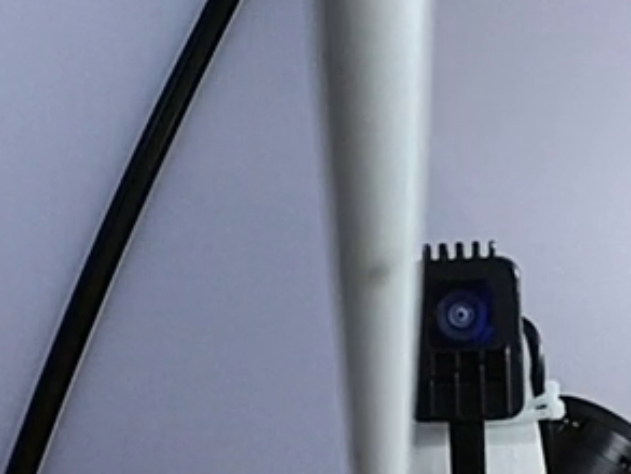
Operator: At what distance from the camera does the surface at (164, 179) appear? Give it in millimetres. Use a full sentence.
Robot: The z-distance from the camera to the surface at (164, 179) is 963 millimetres.
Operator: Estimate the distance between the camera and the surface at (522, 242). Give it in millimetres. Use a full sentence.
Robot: The depth of the surface at (522, 242) is 782 millimetres.
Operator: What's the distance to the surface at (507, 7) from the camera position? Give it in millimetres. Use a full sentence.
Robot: The surface at (507, 7) appears at a camera distance of 839 millimetres.
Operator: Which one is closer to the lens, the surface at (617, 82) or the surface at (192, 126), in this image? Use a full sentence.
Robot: Measured from the camera, the closer of the surface at (617, 82) and the surface at (192, 126) is the surface at (617, 82).
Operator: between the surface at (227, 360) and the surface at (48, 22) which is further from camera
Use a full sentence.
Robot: Of the surface at (227, 360) and the surface at (48, 22), the more remote from the camera is the surface at (227, 360).
